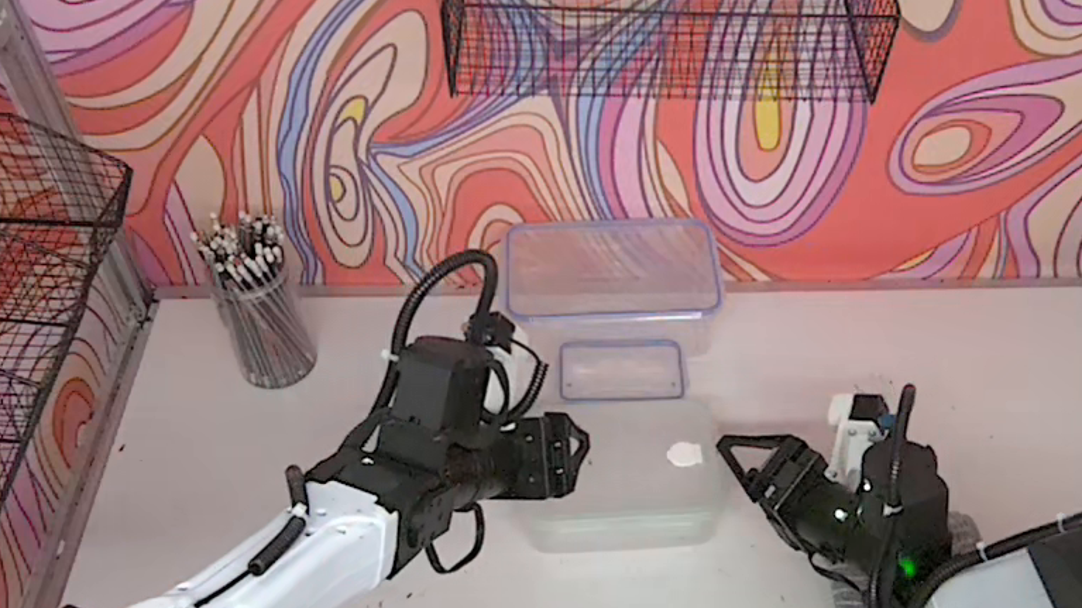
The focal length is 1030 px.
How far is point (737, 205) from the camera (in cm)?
118.5
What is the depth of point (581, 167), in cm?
114.4
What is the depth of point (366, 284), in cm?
125.3
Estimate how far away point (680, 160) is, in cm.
113.9
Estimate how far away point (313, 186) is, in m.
1.154
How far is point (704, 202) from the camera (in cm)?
118.1
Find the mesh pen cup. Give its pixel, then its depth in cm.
(274, 343), 109.3 cm
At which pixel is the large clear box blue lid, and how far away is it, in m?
(562, 280), 1.249 m
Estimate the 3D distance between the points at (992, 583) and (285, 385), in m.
0.759
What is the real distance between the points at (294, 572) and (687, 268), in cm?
78.5
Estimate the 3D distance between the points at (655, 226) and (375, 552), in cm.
68.1
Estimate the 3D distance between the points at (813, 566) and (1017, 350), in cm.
48.0
